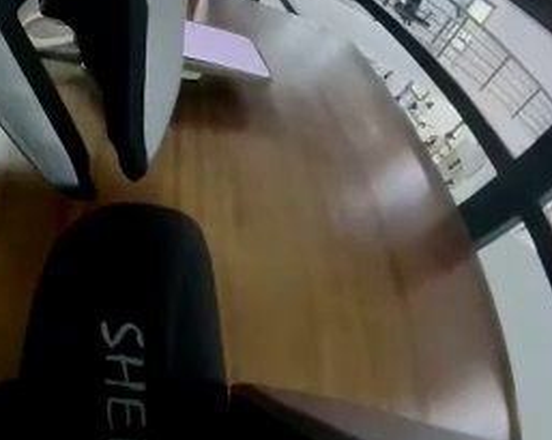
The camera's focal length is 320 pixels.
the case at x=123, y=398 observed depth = 7 cm.
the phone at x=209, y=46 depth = 27 cm.
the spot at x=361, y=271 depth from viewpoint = 25 cm.
